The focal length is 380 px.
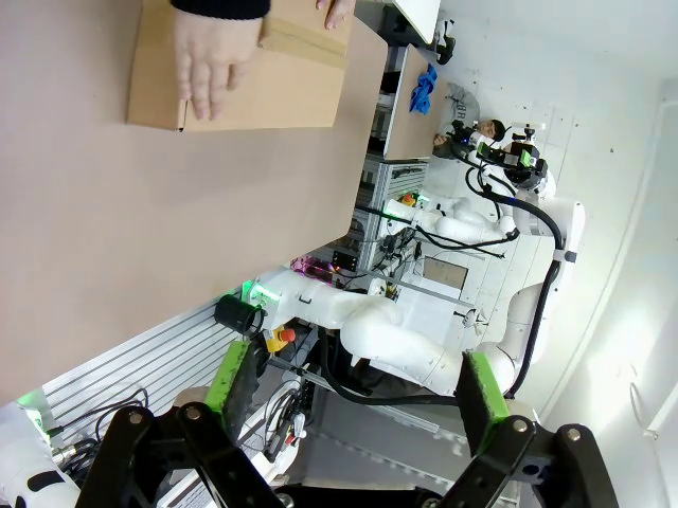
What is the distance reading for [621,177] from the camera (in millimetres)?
2460

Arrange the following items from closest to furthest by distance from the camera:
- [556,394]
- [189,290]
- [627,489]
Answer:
[189,290] → [627,489] → [556,394]

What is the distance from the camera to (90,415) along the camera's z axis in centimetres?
56.8

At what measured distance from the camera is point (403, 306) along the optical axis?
2.035 meters

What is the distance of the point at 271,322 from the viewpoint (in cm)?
102.9

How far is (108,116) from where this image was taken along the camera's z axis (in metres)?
0.359

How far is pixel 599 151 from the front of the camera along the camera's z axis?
98.50 inches

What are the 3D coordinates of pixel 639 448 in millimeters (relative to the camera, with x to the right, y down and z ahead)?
(2029, 1277, 1785)

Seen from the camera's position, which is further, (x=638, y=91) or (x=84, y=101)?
(x=638, y=91)

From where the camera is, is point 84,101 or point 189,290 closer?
point 84,101

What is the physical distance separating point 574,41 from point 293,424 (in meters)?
3.297

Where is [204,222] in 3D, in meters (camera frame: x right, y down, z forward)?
(-0.211, -0.058, 0.578)

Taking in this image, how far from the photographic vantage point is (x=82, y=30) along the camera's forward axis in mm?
282

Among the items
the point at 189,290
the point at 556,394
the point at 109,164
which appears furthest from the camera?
the point at 556,394

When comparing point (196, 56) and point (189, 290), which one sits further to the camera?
point (189, 290)

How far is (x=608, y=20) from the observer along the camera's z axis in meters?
2.123

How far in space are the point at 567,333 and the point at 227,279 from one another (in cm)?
323.5

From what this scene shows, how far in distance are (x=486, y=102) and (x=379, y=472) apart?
3164 millimetres

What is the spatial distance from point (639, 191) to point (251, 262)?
3162 millimetres

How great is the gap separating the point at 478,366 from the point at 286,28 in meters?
0.473

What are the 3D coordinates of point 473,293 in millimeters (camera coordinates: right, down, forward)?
(1090, 279, 3001)

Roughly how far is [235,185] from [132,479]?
58.6 cm

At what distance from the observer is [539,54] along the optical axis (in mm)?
2488
